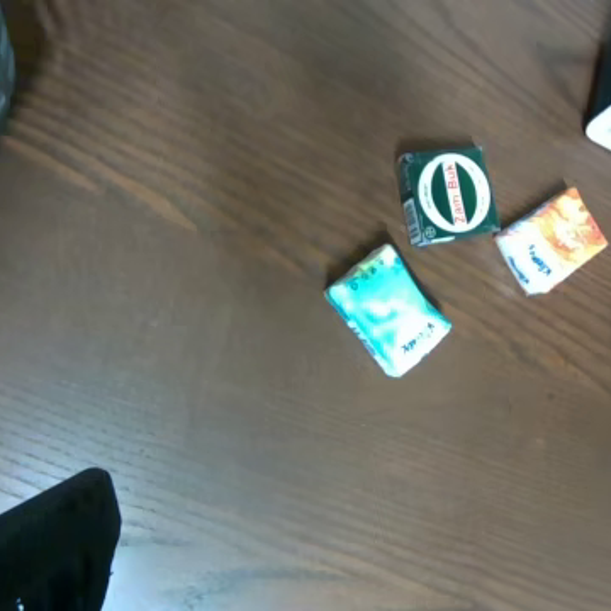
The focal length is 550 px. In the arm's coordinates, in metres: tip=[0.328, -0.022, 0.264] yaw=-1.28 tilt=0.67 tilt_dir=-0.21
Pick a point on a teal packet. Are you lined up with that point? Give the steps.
Teal packet: pixel (382, 306)
Where the gripper would land if it went straight down: (219, 404)
Offset right in the image ≈ 0.097 m
Offset up in the image ≈ 0.065 m
Image right, in the arm's axes = (cos(yaw), sin(yaw)) = (cos(-1.28), sin(-1.28)) = (0.287, -0.958)
Image up, in the arm's axes = (-sin(yaw), cos(yaw)) = (0.958, 0.287)
Move = offset right · image right + offset up · image up = 0.097 · (0.287, -0.958) + 0.065 · (0.958, 0.287) = (0.090, -0.074) m
Target = tip + move = (0.328, -0.022) + (0.090, -0.074) = (0.418, -0.096) m
Length of the move = √(0.090² + (-0.074)²) = 0.117 m
Lined up (within 0.02 m)? 0.117 ≥ 0.02, so no
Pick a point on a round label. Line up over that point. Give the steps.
Round label: pixel (454, 185)
Where the gripper would land if it went straight down: (219, 404)
Offset right in the image ≈ 0.151 m
Offset up in the image ≈ 0.154 m
Image right, in the arm's axes = (cos(yaw), sin(yaw)) = (cos(-1.28), sin(-1.28)) = (0.287, -0.958)
Image up, in the arm's axes = (-sin(yaw), cos(yaw)) = (0.958, 0.287)
Move = offset right · image right + offset up · image up = 0.151 · (0.287, -0.958) + 0.154 · (0.958, 0.287) = (0.191, -0.100) m
Target = tip + move = (0.328, -0.022) + (0.191, -0.100) = (0.519, -0.122) m
Length of the move = √(0.191² + (-0.100)²) = 0.216 m
Lined up before moving (within 0.02 m)? 0.216 ≥ 0.02, so no
